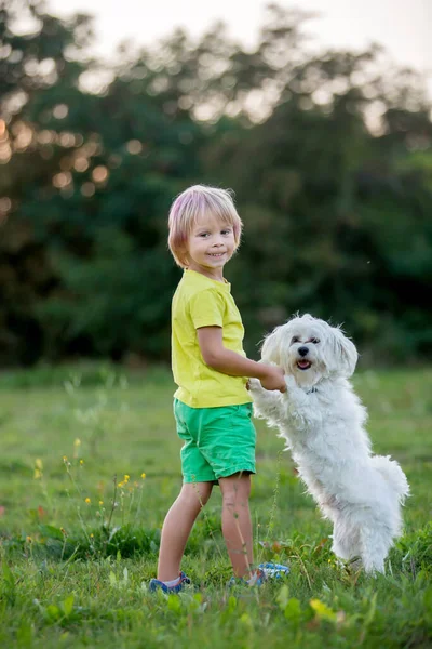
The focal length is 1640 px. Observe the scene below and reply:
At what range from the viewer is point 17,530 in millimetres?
10437

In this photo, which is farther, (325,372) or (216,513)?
(216,513)

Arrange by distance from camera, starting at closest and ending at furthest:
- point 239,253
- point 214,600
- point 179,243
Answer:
point 214,600 < point 179,243 < point 239,253

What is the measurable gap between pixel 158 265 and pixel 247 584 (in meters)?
37.8

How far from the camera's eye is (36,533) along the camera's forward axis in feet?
33.2

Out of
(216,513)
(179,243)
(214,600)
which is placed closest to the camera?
(214,600)

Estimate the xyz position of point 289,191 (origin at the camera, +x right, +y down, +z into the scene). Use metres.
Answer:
(1.95, -3.49, 43.25)

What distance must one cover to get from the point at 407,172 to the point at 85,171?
9379mm

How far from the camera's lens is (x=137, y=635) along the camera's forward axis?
6082 millimetres

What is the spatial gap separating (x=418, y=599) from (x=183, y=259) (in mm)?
2404

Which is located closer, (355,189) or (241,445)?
(241,445)

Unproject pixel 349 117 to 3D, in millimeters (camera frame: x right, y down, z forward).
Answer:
(3610, -5598, 44375)

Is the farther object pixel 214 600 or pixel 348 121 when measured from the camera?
pixel 348 121

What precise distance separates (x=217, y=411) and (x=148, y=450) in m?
10.2

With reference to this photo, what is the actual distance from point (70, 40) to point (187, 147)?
219 inches

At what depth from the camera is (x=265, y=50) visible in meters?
44.5

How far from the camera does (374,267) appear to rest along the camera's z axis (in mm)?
47187

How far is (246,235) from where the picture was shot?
43.2m

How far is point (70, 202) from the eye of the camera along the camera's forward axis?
47.0 meters

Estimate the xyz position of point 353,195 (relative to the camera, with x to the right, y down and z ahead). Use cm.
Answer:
(381, -357, 4531)

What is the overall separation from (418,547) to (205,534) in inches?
81.3

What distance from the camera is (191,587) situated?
7.34 meters

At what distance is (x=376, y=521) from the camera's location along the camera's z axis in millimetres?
8039
